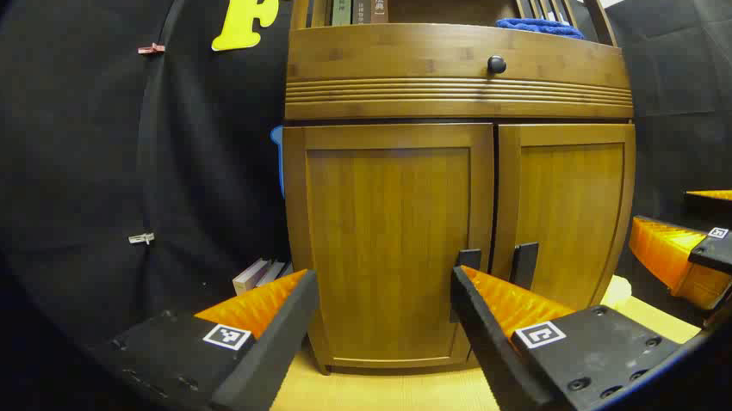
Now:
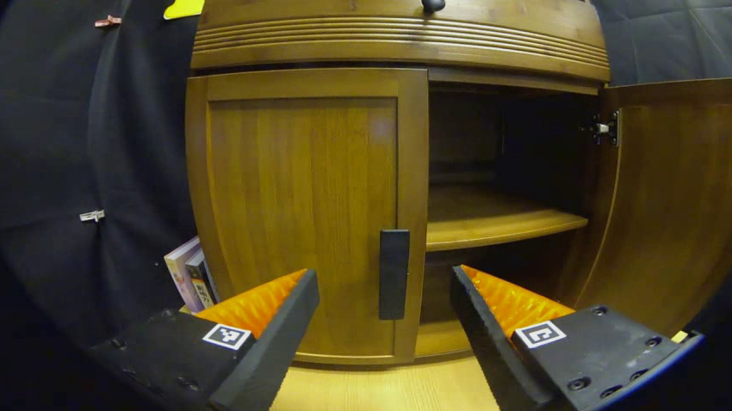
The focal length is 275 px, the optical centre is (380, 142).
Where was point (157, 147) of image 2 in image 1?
[212, 175]
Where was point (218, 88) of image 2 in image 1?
[315, 139]
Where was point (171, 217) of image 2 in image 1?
[225, 240]
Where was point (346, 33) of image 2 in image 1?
[427, 93]
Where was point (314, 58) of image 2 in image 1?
[402, 115]
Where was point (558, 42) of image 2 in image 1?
[592, 89]
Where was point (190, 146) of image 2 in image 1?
[288, 188]
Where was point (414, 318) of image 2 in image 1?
hidden
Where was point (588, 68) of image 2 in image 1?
[616, 109]
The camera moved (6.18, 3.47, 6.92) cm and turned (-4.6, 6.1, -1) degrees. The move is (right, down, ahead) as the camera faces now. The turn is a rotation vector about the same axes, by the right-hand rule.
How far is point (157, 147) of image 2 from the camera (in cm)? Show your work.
Same point in image 1: (212, 175)
Lens distortion: too large to triangulate
Depth ≈ 63.3 cm
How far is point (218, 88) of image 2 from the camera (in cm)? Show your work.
Same point in image 1: (315, 139)
Lens distortion: too large to triangulate
Depth ≈ 26.5 cm
